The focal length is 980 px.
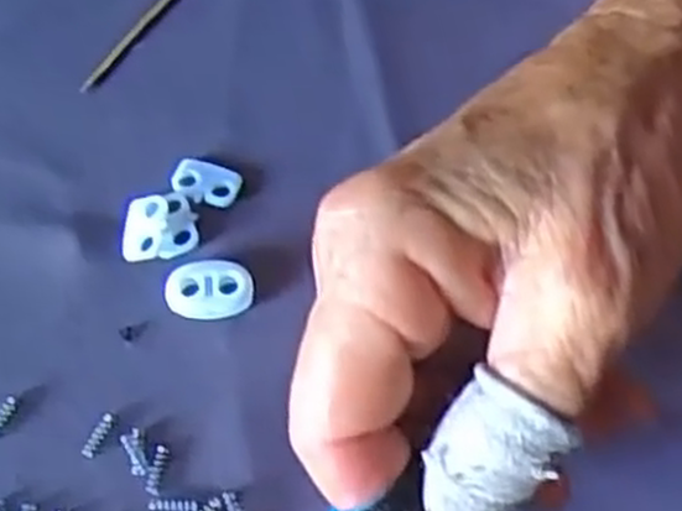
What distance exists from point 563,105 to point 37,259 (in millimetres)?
152

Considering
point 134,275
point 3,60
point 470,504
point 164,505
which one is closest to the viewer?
point 470,504

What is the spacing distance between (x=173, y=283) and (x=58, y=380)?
0.038 meters

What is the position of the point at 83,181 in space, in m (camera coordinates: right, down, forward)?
(-0.072, -0.021, 0.274)

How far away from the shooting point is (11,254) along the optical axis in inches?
10.52

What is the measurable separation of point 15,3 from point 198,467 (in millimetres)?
155

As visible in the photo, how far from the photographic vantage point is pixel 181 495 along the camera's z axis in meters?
0.238

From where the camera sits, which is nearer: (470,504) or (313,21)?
(470,504)

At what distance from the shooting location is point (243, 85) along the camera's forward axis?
0.289 meters

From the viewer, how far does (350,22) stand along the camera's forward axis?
300 mm

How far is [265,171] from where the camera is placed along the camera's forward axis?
0.919 feet

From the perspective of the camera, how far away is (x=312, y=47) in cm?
29.7

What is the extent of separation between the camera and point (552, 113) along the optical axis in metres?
0.185

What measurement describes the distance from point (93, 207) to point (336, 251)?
11.4cm

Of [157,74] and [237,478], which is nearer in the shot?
[237,478]

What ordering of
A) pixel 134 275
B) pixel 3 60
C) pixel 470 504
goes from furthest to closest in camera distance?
pixel 3 60
pixel 134 275
pixel 470 504

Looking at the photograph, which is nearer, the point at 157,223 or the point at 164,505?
the point at 164,505

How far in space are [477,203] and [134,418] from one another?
11.6 cm

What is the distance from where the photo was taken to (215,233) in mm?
269

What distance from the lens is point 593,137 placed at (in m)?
0.181

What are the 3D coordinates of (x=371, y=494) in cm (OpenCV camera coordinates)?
(0.6, 4.5, 18.4)

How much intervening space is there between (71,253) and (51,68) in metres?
0.061

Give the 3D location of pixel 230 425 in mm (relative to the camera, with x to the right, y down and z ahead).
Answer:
(-28, 43, 248)
